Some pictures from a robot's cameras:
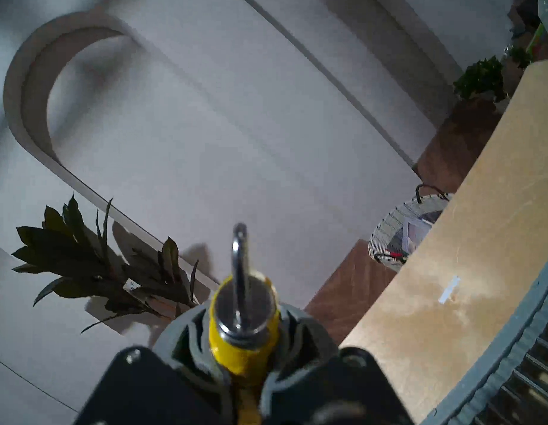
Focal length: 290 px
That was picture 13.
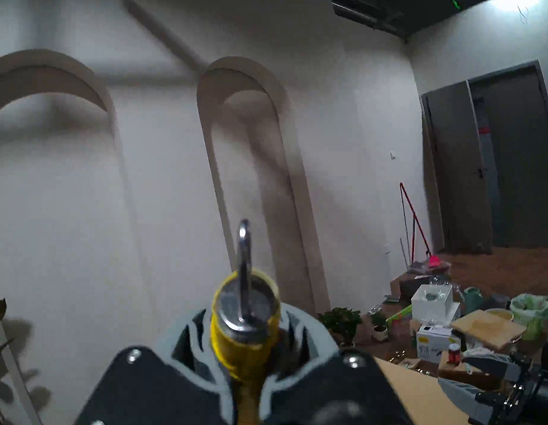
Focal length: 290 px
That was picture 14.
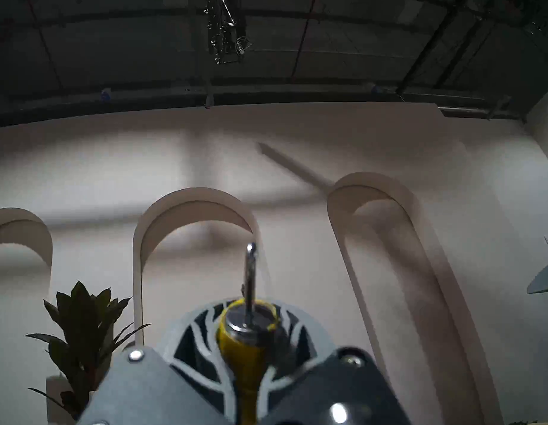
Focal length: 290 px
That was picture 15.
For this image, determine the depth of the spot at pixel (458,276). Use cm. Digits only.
197
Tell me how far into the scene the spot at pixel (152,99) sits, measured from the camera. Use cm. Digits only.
224
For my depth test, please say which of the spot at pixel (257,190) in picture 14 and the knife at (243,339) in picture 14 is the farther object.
spot at pixel (257,190) in picture 14
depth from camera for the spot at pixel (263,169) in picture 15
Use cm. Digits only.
214
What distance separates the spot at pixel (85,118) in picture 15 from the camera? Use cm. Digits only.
210
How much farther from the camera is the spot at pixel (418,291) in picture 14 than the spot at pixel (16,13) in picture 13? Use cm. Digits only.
93
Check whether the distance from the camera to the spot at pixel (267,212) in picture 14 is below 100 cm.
no
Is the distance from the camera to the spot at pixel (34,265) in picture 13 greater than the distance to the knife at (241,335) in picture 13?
yes
